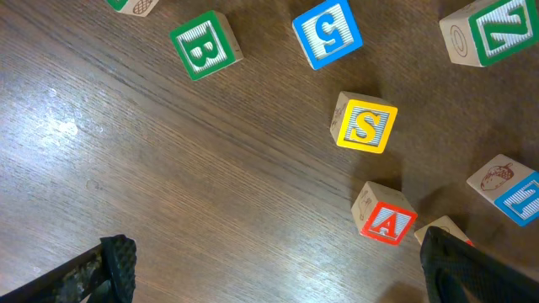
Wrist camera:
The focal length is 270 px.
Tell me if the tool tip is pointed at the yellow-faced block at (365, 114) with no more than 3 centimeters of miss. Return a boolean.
false
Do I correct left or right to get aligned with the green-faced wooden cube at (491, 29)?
right
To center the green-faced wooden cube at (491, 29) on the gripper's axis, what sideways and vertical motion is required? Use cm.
11.6 to the right, 6.8 up
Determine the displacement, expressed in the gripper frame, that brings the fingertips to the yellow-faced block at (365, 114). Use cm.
5.8 to the right, 2.1 up, 8.5 forward
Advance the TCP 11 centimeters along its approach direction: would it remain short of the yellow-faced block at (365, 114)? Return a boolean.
false
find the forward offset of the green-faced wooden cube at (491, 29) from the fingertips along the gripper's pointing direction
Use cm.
8.5
